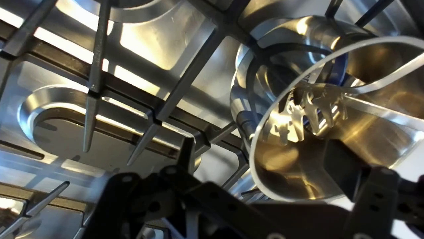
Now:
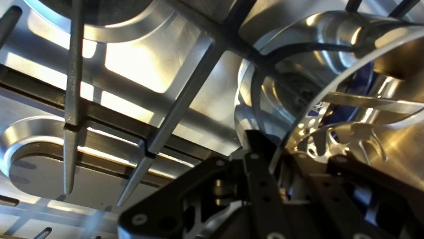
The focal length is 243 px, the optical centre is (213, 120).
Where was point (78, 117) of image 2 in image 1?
[100, 86]
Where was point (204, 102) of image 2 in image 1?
[204, 81]
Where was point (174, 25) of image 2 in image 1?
[182, 10]
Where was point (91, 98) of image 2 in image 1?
[106, 71]
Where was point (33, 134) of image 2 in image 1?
[53, 101]
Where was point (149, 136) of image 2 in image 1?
[157, 106]
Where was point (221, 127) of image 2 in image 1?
[218, 105]
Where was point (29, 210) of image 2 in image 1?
[45, 169]
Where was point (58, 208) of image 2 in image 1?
[70, 169]
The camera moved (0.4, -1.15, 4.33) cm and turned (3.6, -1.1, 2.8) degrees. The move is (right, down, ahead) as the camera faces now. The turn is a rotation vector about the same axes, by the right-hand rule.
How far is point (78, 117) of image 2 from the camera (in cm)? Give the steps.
Same point in image 1: (100, 86)
Lens distortion: small
Without the rotation = (100, 86) rotated by (-3.6, 1.1, -2.8) degrees = (105, 107)
Parallax in x = 105 - 78 = 27 px
Pixels from centre = 105 - 213 = -108 px
Depth = (focal length × move right - pixels from centre × move ahead) / parallax = (243 × 0.4 - (-108) × 4.33) / 27 = (97.2 - (-467.64)) / 27 = 564.84 / 27 = 20.9 cm
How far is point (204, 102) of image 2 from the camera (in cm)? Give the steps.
Same point in image 1: (204, 81)
Lens distortion: small
Without the rotation = (204, 81) rotated by (-3.6, 1.1, -2.8) degrees = (207, 97)
Parallax in y = 97 - 102 = -5 px, too small to triangulate
Depth ≈ 33.0 cm
